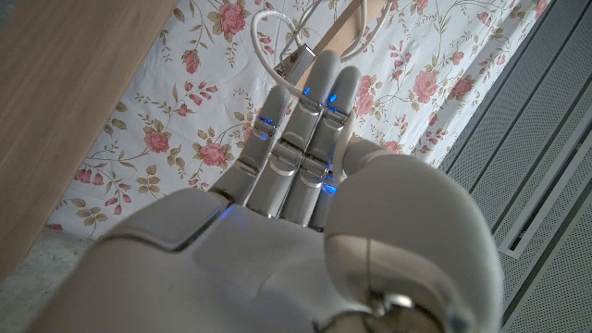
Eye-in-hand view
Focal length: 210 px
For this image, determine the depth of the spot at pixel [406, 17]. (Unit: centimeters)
Around 56.0 centimeters
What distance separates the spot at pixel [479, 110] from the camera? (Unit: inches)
Around 56.5 inches
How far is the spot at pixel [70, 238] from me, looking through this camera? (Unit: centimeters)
Around 45.6 centimeters
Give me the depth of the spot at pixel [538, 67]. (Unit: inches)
Around 51.3 inches
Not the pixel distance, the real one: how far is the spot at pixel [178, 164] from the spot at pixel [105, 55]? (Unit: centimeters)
Around 23.1 centimeters
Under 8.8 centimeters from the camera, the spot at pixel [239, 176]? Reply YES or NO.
NO
